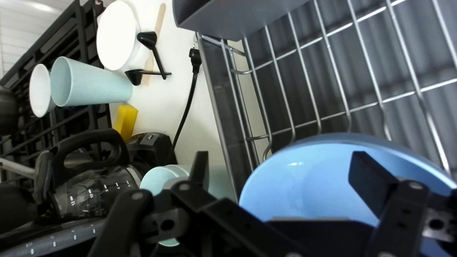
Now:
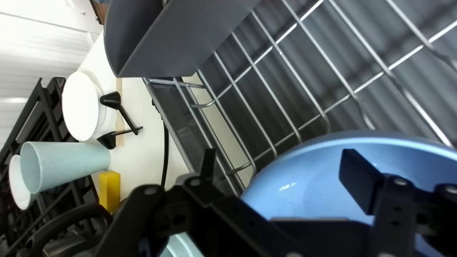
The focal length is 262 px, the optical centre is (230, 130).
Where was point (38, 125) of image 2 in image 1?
[66, 40]
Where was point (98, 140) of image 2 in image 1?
[126, 73]
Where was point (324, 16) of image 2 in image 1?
[380, 24]
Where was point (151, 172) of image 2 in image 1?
[169, 117]
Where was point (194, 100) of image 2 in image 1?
[233, 65]
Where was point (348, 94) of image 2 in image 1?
[376, 102]
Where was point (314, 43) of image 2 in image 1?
[362, 46]
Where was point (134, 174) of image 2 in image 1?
[152, 115]
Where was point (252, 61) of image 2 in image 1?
[299, 45]
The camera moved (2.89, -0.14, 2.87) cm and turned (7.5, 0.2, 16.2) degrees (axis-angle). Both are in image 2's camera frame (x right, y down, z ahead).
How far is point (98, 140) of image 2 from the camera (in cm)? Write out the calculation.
In image 1: (126, 73)
Lens distortion: small
Corrected for the turn = (126, 73) rotated by (-7.5, -0.2, -16.2) degrees = (119, 138)
Parallax in x = 119 - 98 = 21 px
Pixels from centre = 119 - 230 = -111 px
Depth = (focal length * move right - pixels from centre * move ahead) / parallax = (262 * 2.89 - (-111) * 2.87) / 21 = (757.18 - (-318.57)) / 21 = 1075.75 / 21 = 51.2 cm
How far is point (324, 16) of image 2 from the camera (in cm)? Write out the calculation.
In image 1: (380, 24)
Lens distortion: small
Corrected for the turn = (380, 24) rotated by (-7.5, -0.2, -16.2) degrees = (342, 27)
Parallax in x = 342 - 324 = 18 px
Pixels from centre = 342 - 230 = 112 px
Depth = (focal length * move right - pixels from centre * move ahead) / parallax = (262 * 2.89 - 112 * 2.87) / 18 = (757.18 - 321.44) / 18 = 435.74 / 18 = 24.2 cm
